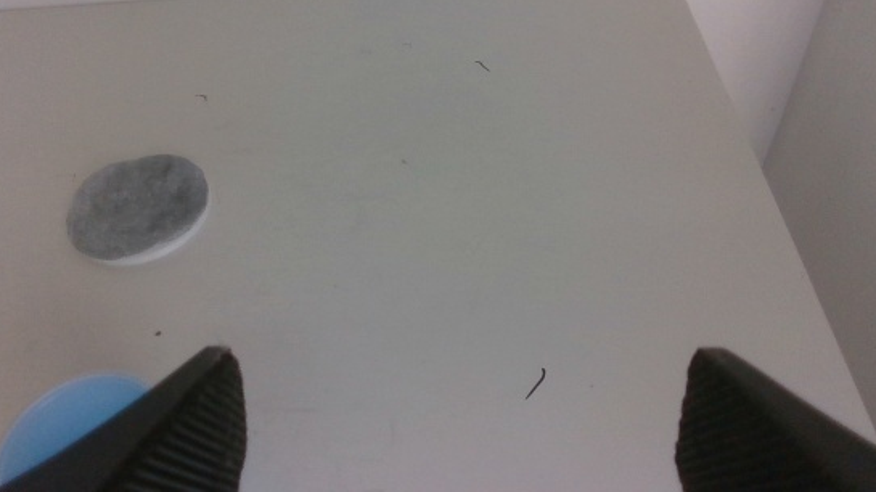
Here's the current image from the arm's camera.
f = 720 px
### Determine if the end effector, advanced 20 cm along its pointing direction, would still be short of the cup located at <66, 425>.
No

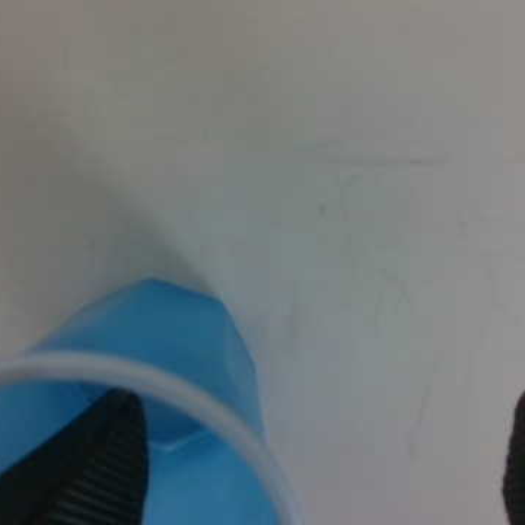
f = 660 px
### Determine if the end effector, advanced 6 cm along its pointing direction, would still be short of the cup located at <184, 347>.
No

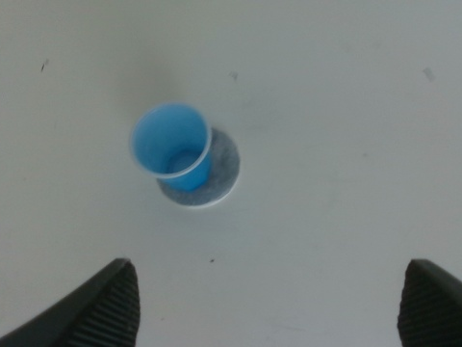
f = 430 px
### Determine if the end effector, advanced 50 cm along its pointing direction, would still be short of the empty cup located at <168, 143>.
No

